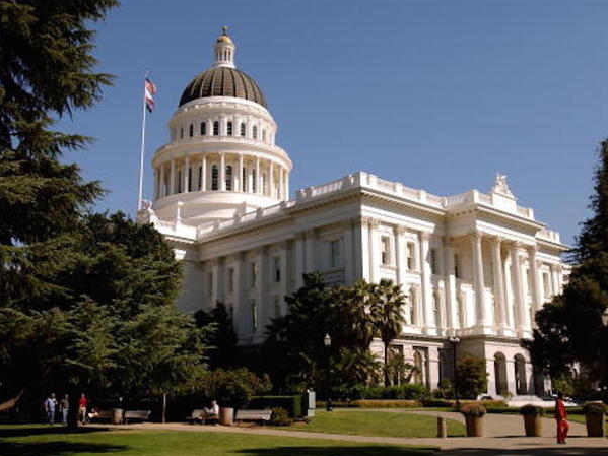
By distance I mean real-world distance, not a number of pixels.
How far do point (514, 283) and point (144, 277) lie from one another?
43614 mm

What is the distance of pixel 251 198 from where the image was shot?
261ft

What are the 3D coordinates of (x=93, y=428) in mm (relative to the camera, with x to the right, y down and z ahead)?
(-9245, 8800, 30986)

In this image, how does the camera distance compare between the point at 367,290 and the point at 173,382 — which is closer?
the point at 173,382

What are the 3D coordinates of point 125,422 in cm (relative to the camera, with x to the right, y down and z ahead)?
(-908, 991, 3580)

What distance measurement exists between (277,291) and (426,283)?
13.6m

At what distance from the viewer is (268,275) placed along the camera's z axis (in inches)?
2526

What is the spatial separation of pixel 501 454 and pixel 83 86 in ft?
48.3

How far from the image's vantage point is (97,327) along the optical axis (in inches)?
811

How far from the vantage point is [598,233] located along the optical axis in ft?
217

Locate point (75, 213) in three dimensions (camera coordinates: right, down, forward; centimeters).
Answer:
(-608, -38, 1872)

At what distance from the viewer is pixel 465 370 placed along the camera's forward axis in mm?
48074

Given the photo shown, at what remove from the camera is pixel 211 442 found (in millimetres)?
22979

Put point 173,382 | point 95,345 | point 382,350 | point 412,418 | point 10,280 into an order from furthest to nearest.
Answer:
point 382,350
point 412,418
point 173,382
point 95,345
point 10,280

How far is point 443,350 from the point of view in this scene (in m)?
56.4

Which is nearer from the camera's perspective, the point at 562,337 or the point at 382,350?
the point at 562,337

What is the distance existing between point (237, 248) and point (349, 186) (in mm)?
16827

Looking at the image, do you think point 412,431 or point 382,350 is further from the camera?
point 382,350

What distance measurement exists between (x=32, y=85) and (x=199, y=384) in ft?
71.9

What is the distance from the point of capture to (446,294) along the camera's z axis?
5940 cm

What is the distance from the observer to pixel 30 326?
16.6 meters

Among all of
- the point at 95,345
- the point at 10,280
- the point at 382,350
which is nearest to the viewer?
the point at 10,280

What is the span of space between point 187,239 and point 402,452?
5448 centimetres
